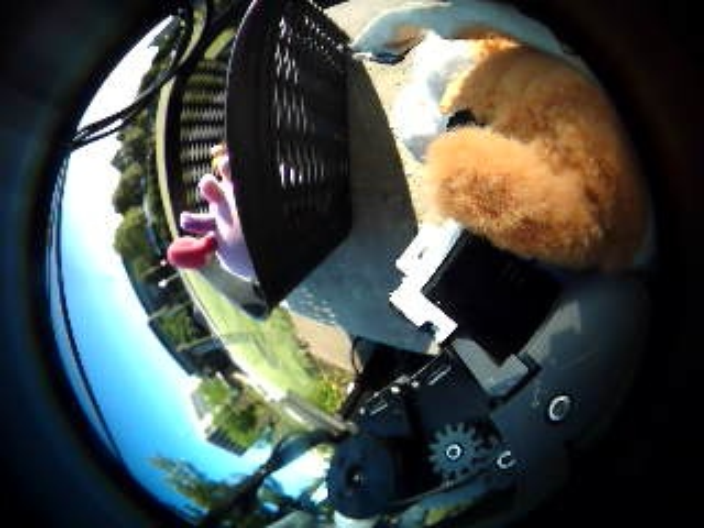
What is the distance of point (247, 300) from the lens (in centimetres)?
14.5

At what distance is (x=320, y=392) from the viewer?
1672 millimetres

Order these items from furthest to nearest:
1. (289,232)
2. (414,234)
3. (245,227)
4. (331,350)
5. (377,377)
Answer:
1. (331,350)
2. (377,377)
3. (414,234)
4. (289,232)
5. (245,227)

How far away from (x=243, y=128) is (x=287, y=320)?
77.24 inches

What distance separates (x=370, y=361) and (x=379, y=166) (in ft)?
1.284

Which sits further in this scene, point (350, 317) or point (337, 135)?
point (350, 317)

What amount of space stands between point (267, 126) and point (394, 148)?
12.2 centimetres

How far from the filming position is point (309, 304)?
360mm

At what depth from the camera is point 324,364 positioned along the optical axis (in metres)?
1.889

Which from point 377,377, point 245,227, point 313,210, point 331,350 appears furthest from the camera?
point 331,350

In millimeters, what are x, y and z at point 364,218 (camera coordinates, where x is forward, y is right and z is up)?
(198, 16, 50)

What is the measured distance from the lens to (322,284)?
300mm

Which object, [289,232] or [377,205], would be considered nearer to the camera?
[289,232]

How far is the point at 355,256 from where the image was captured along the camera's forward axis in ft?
0.761

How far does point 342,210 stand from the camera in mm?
177

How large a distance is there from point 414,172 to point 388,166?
0.028m

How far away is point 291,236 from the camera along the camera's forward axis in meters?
0.113

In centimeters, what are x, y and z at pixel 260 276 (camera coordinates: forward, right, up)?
(9.1, -5.3, -0.9)

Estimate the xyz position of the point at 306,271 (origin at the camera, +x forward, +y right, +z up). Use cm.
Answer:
(13.8, -3.7, -1.0)

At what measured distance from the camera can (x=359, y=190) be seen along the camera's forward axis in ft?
0.601

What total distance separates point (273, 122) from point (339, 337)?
152.7cm

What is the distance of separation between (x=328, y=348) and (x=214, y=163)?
5.891 feet

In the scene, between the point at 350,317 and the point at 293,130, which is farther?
the point at 350,317
